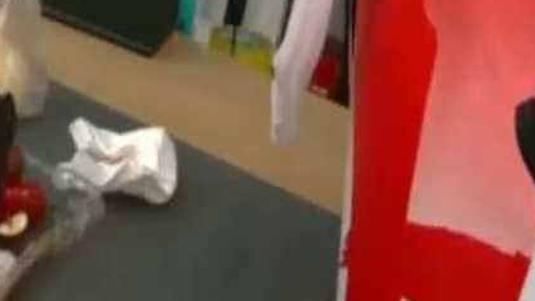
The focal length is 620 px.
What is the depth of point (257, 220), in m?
0.52
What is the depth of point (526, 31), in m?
0.19
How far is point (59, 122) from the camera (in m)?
0.55
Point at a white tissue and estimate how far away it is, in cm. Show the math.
Location: (136, 161)
Edges: (76, 148), (175, 169)
Apparent size = sqrt((175 - 76)^2 + (169 - 148)^2) = 101 px
Actual size ≈ 8.1 cm
Distance = focal length * actual size / apparent size = 620 * 8.1 / 101 = 49.7 cm
